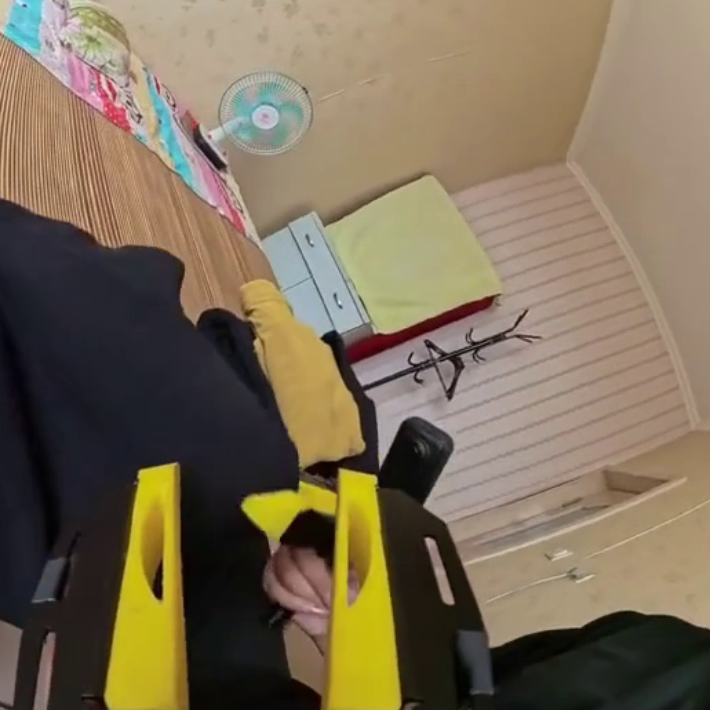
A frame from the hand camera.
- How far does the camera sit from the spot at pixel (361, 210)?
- 3751 mm
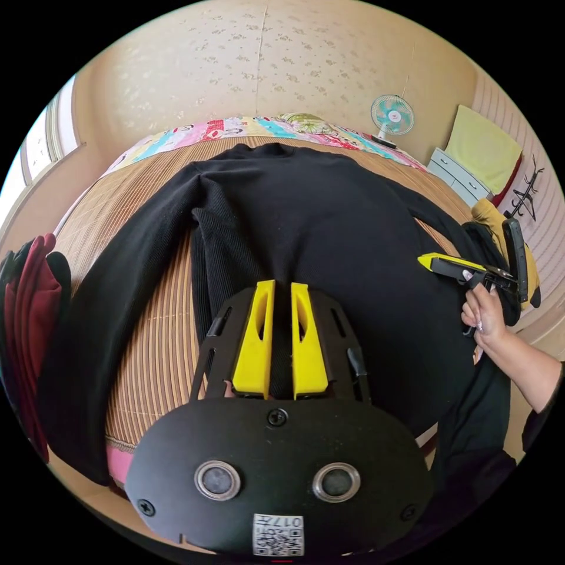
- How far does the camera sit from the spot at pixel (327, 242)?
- 296 mm
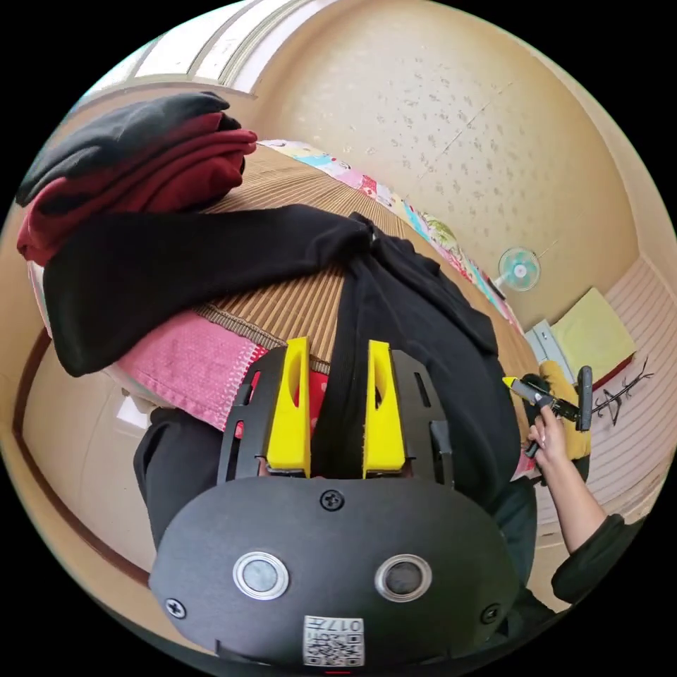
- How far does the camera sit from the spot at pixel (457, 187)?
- 1546 mm
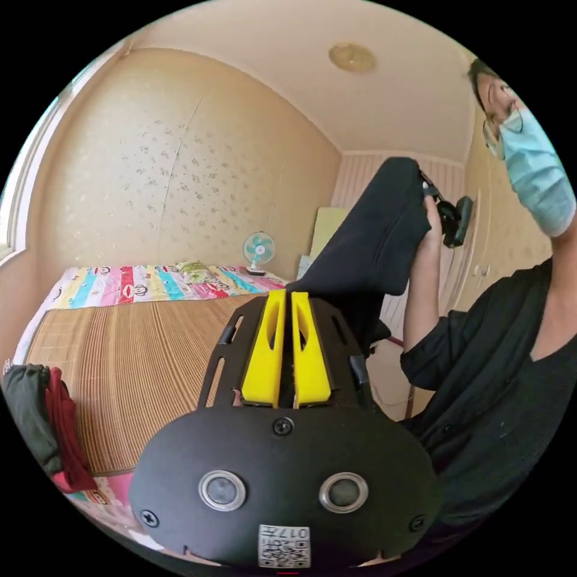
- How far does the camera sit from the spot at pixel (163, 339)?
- 837 mm
